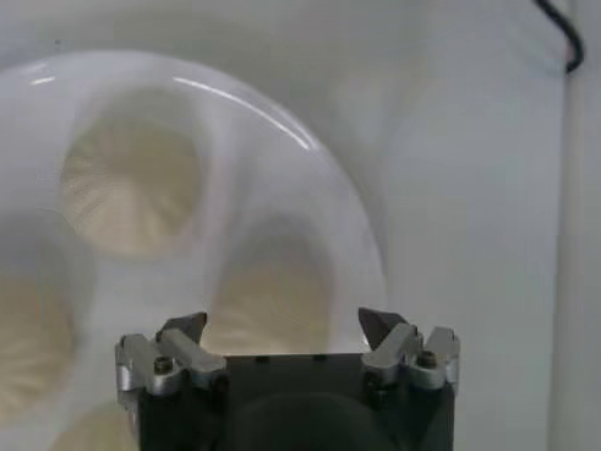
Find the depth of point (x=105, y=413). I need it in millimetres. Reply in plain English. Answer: The depth of point (x=105, y=413) is 235 millimetres.
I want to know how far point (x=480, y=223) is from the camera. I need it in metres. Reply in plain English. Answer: The depth of point (x=480, y=223) is 0.304 metres.
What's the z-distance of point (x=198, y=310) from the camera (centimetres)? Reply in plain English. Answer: Point (x=198, y=310) is at a depth of 25.2 centimetres.
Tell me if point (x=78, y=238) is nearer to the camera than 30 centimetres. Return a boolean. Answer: true
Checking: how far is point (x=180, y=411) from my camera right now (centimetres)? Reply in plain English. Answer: The distance from the camera to point (x=180, y=411) is 13.4 centimetres.
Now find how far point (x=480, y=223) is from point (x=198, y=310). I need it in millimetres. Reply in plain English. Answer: The estimated distance from point (x=480, y=223) to point (x=198, y=310) is 209 millimetres.
